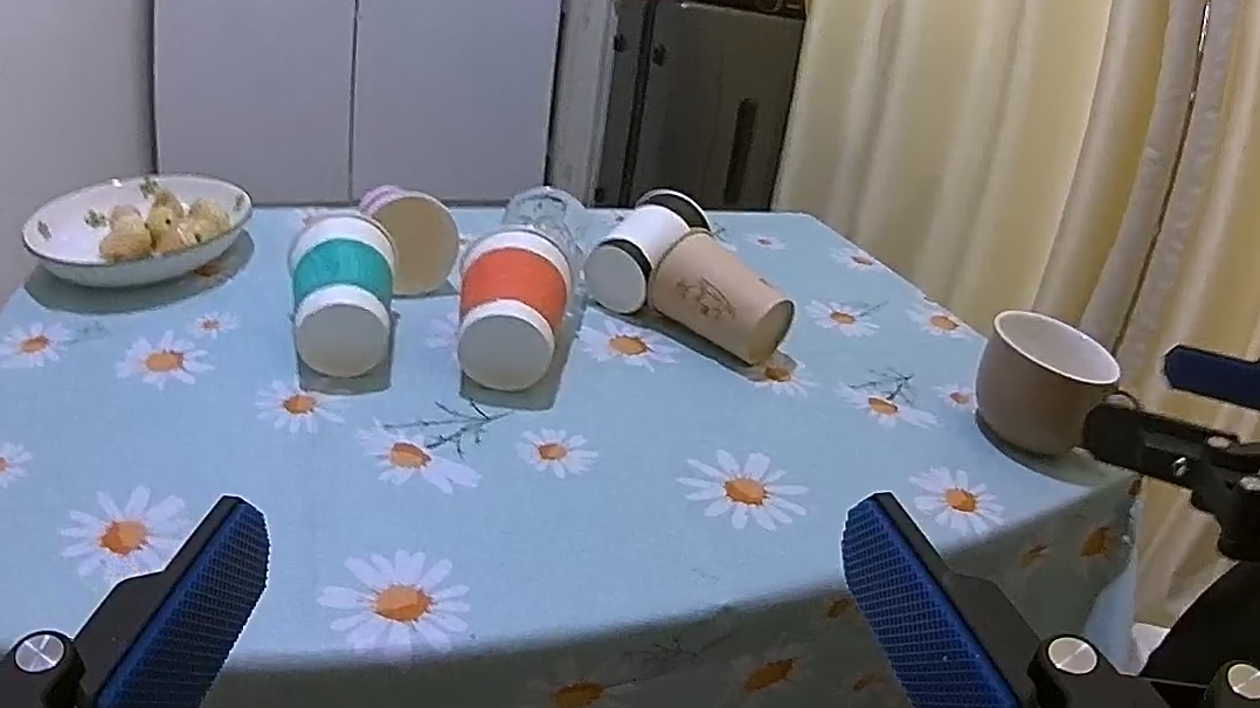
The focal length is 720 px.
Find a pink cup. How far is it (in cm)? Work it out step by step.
Pixel: (414, 233)
Edges: (393, 185), (440, 291)
Span in the image = sqrt((440 - 393)**2 + (291 - 185)**2) = 116 px
Real span ~ 8.5 cm
Distance = focal length * real span / span in the image = 720 * 8.5 / 116 = 52.8 cm
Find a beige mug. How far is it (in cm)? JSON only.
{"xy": [1045, 382], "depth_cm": 36.9}
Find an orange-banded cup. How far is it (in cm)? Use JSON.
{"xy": [513, 312], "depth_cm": 39.7}
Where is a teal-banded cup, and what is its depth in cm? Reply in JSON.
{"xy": [341, 297], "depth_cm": 39.3}
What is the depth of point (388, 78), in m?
1.663
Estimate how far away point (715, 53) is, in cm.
132.3
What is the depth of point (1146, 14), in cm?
67.4
